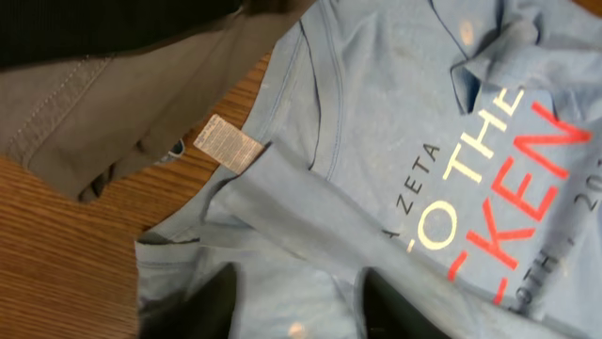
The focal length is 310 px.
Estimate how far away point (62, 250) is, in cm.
20.4
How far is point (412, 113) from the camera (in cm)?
23.8
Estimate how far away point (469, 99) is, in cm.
24.5
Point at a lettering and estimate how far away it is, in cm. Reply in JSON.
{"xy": [439, 205], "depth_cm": 24.5}
